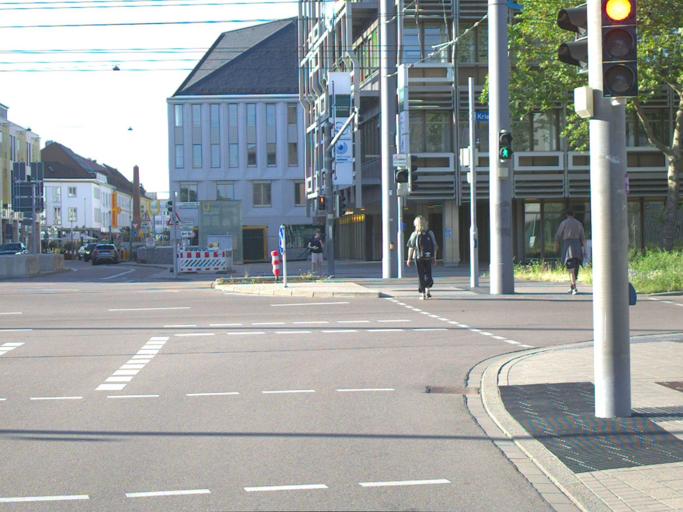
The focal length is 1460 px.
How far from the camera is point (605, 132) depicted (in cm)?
7340

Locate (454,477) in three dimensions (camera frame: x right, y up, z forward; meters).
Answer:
(0.69, -1.35, 8.95)

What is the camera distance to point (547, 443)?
409 inches

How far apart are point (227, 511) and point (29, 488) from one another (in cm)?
146

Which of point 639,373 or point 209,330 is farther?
point 209,330

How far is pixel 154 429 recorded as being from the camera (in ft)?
36.6

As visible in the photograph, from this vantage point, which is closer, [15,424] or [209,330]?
[15,424]

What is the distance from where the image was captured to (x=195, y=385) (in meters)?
14.0

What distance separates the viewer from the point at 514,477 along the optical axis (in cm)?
904

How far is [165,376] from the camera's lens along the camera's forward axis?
586 inches

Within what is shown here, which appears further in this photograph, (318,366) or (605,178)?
(605,178)

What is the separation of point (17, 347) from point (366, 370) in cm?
562

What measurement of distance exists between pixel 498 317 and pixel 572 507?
15.8m

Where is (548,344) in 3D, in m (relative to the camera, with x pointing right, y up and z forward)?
(2.70, -1.15, 19.07)

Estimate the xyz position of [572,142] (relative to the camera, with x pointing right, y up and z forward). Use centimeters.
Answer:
(1064, 521, 6763)

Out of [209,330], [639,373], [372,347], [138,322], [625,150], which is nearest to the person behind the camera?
[639,373]

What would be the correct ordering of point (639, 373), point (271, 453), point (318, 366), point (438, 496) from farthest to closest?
1. point (318, 366)
2. point (639, 373)
3. point (271, 453)
4. point (438, 496)

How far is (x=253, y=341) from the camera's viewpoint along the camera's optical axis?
772 inches

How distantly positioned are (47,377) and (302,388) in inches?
116

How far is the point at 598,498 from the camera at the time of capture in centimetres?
824

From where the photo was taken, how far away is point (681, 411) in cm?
1178

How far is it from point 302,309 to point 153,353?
7.96m

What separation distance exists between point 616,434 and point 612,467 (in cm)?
153
